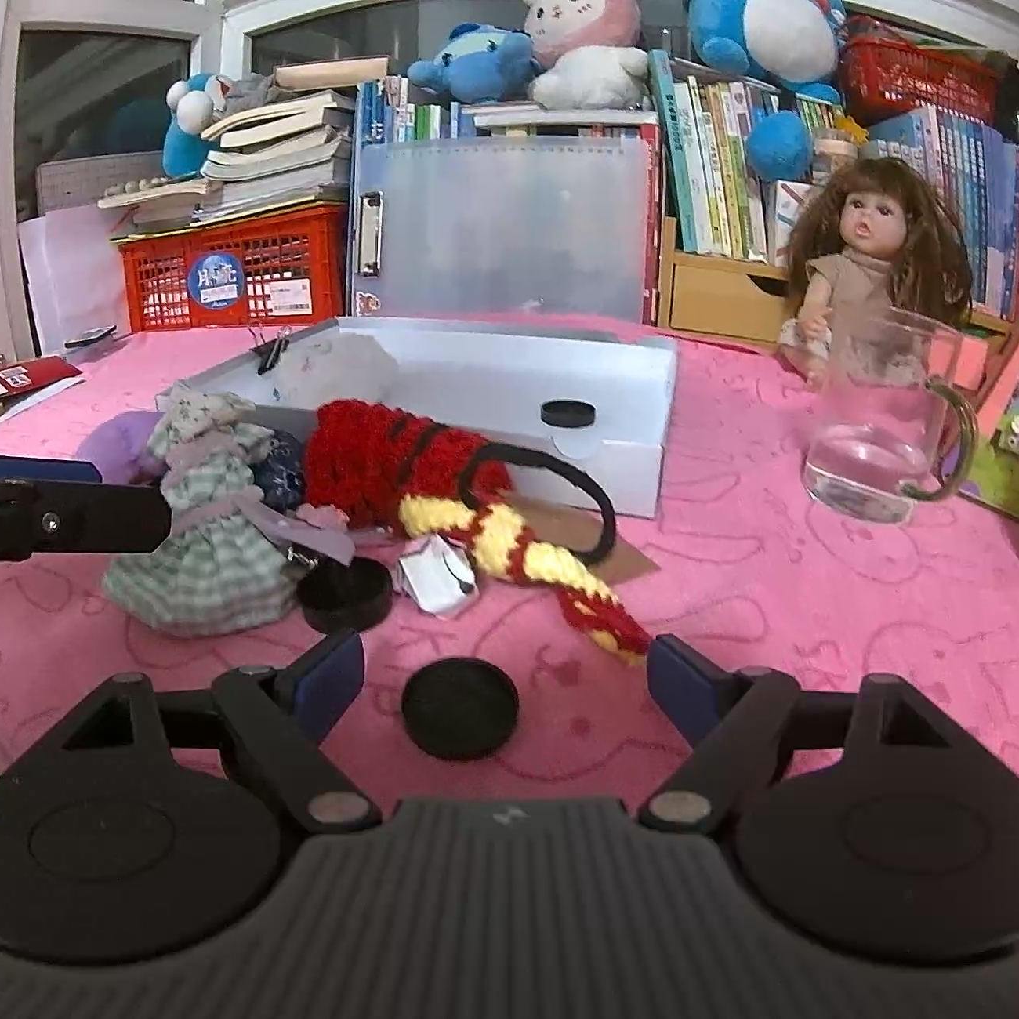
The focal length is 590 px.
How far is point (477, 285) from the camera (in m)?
0.613
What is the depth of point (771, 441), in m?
0.343
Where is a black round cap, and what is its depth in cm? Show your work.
Position in the image: (460, 716)
Edge pixels: (400, 709), (520, 709)
Size in pixels = 520 - 400 = 120 px
Real size ~ 3.4 cm
Depth = focal length * real size / size in pixels = 590 * 3.4 / 120 = 16.7 cm
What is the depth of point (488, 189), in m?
0.573
